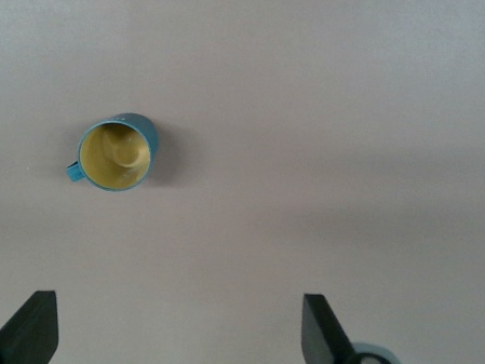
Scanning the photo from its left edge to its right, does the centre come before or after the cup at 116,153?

After.

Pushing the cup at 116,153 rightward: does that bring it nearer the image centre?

Yes.

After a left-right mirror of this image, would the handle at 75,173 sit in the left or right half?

Right.

